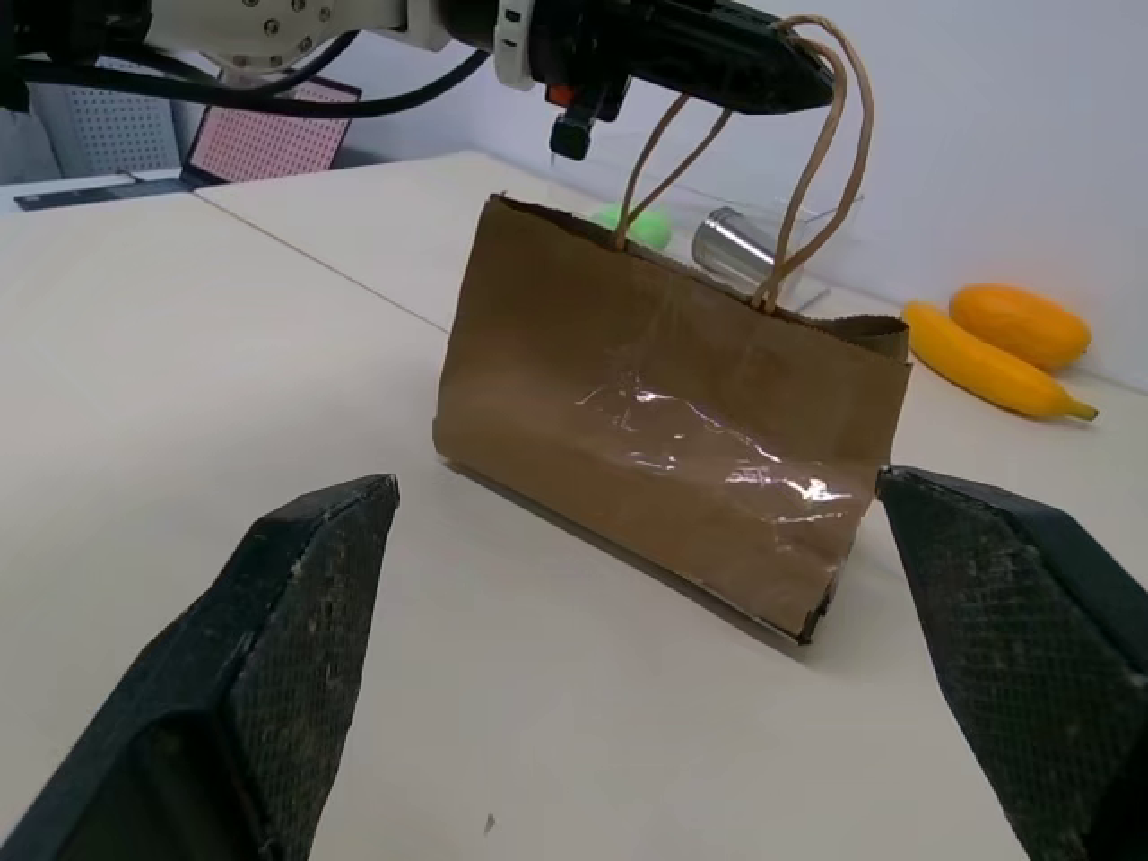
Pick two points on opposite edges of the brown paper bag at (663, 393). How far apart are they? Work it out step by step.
Real size ≈ 12.8 cm
Edge pixels: (609, 538), (707, 278)
Size in pixels = √((707 - 609)² + (538 - 278)²) = 278 px
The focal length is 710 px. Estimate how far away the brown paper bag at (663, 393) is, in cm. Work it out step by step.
Distance = focal length · real size / size in pixels = 710 · 12.8 / 278 = 32.7 cm
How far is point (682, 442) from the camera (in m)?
0.32
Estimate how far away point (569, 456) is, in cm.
33.9
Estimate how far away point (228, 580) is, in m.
0.07
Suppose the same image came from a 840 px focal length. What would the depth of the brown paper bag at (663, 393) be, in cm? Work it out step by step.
Distance = focal length · real size / size in pixels = 840 · 12.8 / 278 = 38.7 cm
